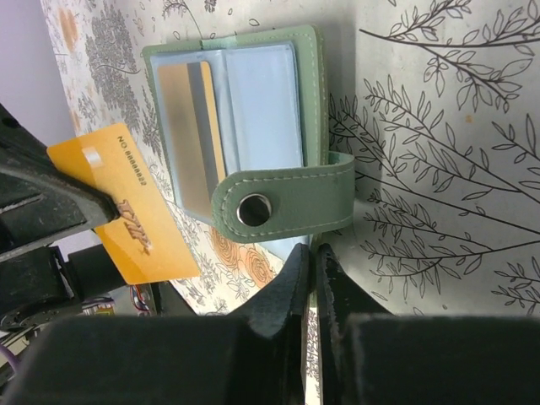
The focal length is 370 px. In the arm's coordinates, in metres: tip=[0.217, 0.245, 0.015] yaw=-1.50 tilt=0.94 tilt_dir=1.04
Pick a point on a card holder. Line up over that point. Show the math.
Card holder: pixel (283, 194)
Going straight down, the gripper lands at: (333, 242)
Offset right in the picture: about 0.021 m (measured in the arm's xy plane; from this camera angle, the point appears left of the landing spot)
Offset up in the picture: about 0.039 m
Picture right, in the arm's axes = (cos(yaw), sin(yaw)) = (cos(-1.50), sin(-1.50)) = (0.071, -0.997)
Picture up, in the arm's axes = (-sin(yaw), cos(yaw)) = (0.997, 0.071)
Move = offset right * picture right + offset up * picture up = 0.021 * (0.071, -0.997) + 0.039 * (0.997, 0.071) = (0.040, -0.018) m
Target = tip + move = (0.217, 0.245) + (0.040, -0.018) = (0.257, 0.227) m
Length of the move = sqrt(0.040^2 + (-0.018)^2) = 0.044 m
Lined up already (within 0.02 m)? 0.044 >= 0.02, so no
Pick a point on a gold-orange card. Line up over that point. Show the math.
Gold-orange card: pixel (99, 158)
Going straight down, the gripper lands at: (333, 242)
Offset right in the picture: about -0.096 m
Offset up in the picture: about 0.029 m
Picture right, in the arm's axes = (cos(yaw), sin(yaw)) = (cos(-1.50), sin(-1.50)) = (0.071, -0.997)
Picture up, in the arm's axes = (-sin(yaw), cos(yaw)) = (0.997, 0.071)
Move = offset right * picture right + offset up * picture up = -0.096 * (0.071, -0.997) + 0.029 * (0.997, 0.071) = (0.022, 0.098) m
Target = tip + move = (0.217, 0.245) + (0.022, 0.098) = (0.239, 0.343) m
Length of the move = sqrt(0.022^2 + 0.098^2) = 0.100 m
Lined up already (within 0.02 m)? 0.100 >= 0.02, so no
